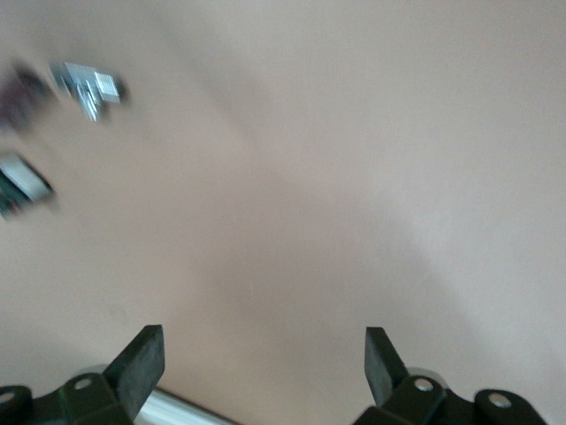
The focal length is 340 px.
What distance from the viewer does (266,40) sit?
30.6 cm

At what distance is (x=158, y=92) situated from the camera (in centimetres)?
32.6

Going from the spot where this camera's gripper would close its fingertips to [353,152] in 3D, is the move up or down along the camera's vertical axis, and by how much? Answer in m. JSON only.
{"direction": "up", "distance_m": 0.125}

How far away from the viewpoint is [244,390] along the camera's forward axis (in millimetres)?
456

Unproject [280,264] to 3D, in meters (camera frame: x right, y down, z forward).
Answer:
(-0.006, 0.054, 0.385)

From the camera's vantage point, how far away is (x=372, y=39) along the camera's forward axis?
0.30 meters

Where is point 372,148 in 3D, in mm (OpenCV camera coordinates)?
(85, -66, 335)

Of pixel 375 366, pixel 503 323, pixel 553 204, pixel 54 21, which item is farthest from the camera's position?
pixel 503 323

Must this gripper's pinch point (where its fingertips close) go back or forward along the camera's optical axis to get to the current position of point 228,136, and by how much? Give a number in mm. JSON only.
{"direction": "forward", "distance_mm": 173}

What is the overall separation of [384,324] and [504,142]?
0.770 ft

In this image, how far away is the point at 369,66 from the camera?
309 mm

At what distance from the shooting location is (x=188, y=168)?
1.151ft

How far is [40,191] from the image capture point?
35.0 cm

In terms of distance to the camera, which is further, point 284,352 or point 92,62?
point 284,352

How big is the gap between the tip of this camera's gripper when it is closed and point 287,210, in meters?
0.21

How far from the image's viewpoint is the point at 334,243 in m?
0.37

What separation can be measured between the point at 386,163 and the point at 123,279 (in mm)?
324

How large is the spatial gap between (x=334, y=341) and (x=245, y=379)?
0.13 meters

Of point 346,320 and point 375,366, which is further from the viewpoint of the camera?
point 346,320

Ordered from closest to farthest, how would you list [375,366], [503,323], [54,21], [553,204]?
[375,366] < [54,21] < [553,204] < [503,323]

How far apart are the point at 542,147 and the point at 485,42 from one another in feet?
0.38

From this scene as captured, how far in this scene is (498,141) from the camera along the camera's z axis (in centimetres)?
32.5

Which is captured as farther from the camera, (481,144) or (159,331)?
(481,144)

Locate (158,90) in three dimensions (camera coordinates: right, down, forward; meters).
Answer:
(-0.121, -0.120, 0.326)

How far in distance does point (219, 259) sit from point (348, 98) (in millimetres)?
217

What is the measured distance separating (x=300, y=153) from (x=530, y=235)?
257 millimetres

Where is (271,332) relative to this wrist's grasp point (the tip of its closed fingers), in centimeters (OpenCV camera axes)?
(-0.8, 8.0, 25.5)
